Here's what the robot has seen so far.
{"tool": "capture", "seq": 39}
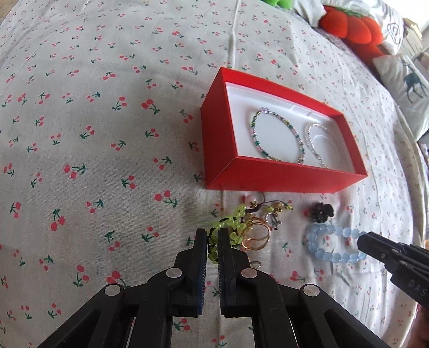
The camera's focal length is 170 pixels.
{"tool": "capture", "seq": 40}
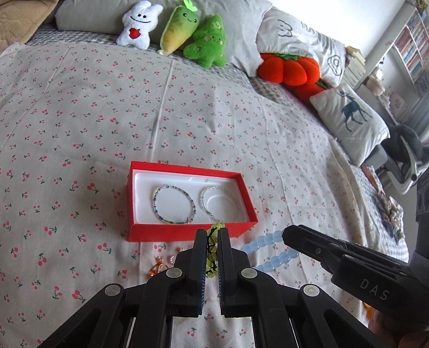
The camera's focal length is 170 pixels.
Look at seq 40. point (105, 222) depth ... 23.5 cm
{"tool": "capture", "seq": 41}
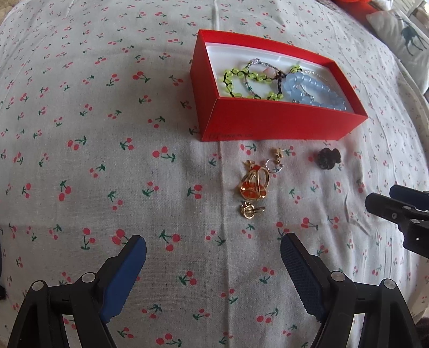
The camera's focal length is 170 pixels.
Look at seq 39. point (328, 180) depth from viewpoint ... 17.6 cm
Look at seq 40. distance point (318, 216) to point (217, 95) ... 41.3 cm
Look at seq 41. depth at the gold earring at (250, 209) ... 16.0 cm
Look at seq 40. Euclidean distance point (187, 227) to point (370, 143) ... 92.6 cm
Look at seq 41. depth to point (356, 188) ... 19.5 cm
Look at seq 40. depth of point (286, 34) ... 78.0 cm
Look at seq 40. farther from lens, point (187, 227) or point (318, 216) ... point (318, 216)
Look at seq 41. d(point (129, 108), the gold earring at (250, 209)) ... 14.0 cm
